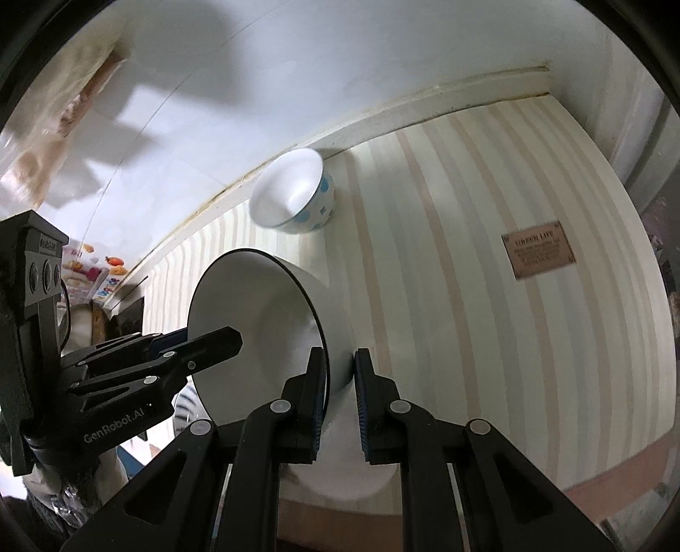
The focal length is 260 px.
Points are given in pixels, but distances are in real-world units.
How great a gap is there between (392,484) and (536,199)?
32.0cm

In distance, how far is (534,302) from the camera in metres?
0.187

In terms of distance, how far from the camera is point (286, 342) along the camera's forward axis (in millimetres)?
159

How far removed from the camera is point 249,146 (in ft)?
1.012

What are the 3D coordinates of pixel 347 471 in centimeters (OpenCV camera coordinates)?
(0.8, 19.1, 22.6)

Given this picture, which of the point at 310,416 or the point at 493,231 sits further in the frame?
the point at 493,231

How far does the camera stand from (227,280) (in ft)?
0.465

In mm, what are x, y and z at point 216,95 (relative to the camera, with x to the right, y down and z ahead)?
(-143, -224, 217)

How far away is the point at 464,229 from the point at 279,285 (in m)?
0.186

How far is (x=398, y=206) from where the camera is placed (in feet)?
0.902

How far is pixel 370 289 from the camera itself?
10.52 inches

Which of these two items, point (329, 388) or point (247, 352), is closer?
point (329, 388)

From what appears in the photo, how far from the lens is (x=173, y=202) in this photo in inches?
14.76

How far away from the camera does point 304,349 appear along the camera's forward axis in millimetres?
154

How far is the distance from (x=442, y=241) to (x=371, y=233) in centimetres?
7.9

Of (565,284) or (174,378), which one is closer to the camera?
(174,378)

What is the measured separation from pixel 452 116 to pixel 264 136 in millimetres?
250

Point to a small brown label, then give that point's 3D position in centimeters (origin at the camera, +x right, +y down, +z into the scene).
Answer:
(538, 251), at (18.5, -3.5, 19.3)
